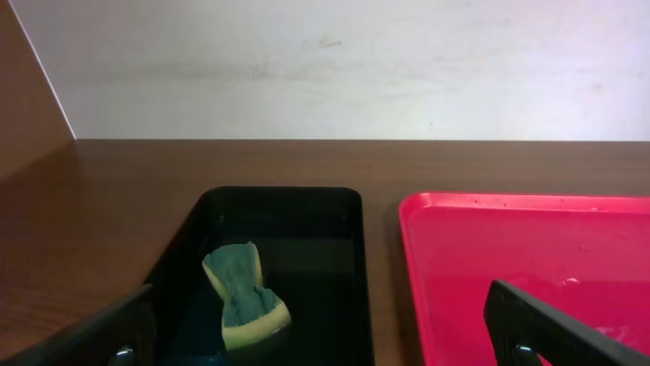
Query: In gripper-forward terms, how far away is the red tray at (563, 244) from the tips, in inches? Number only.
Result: 8.8
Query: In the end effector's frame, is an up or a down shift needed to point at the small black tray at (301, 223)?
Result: down
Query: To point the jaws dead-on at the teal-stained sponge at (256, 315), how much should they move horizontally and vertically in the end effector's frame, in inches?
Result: left: 2.1, down: 5.2
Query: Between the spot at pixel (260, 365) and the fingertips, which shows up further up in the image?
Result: The fingertips.
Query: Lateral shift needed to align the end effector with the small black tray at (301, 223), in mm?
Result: left: 30
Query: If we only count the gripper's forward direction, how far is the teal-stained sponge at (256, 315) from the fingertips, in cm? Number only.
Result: 11.3
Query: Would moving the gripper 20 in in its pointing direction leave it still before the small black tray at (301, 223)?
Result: Nope.
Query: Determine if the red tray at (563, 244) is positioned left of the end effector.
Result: Nope.
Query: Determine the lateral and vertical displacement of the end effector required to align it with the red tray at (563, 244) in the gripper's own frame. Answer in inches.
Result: right: 10.2, down: 5.7
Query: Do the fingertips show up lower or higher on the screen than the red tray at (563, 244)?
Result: Lower.
